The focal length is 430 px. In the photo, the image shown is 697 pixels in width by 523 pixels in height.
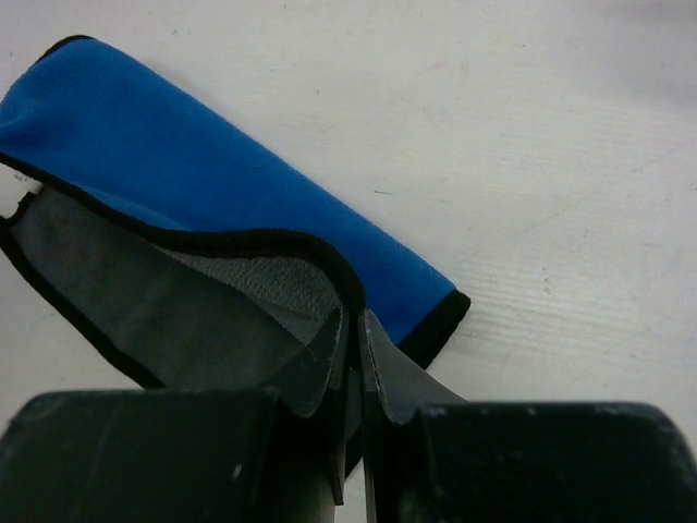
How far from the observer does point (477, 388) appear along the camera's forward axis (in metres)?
0.201

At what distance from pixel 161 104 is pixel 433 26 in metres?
0.169

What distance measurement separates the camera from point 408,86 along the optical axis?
0.248 meters

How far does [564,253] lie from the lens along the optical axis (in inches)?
8.07

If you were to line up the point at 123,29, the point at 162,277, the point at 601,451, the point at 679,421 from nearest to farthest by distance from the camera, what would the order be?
the point at 601,451 → the point at 679,421 → the point at 162,277 → the point at 123,29

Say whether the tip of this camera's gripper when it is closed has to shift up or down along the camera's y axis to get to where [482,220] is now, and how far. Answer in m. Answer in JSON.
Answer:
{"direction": "up", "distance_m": 0.042}

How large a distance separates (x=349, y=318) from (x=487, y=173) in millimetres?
132

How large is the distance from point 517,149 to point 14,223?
0.337 m

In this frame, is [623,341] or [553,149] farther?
[553,149]

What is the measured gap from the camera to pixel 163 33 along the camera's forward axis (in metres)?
0.310

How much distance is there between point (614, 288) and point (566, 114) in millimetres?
93

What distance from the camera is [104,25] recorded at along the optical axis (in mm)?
329

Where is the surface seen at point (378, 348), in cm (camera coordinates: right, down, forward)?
(0.5, 2.0, 10.5)

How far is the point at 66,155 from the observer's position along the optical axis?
0.254 meters

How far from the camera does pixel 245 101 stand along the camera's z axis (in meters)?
0.276

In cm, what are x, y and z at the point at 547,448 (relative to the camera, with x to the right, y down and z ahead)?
(1.4, 1.3, 3.1)

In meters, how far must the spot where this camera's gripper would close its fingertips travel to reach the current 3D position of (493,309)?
0.089

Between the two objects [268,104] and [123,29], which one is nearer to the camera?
[268,104]

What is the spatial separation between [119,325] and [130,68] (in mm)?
158

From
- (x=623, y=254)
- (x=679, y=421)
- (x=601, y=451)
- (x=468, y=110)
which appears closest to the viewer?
(x=601, y=451)

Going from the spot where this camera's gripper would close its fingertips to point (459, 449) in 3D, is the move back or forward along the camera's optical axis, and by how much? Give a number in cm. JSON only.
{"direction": "back", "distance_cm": 11.8}

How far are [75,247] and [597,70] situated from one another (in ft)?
1.084

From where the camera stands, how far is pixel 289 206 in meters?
0.223

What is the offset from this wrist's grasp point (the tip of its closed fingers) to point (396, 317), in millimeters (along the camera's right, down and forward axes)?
(20, 5, 49)

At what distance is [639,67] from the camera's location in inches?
8.54

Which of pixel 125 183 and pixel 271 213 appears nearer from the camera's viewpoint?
pixel 271 213

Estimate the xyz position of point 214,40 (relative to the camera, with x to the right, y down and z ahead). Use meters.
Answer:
(-0.100, -0.159, 0.296)
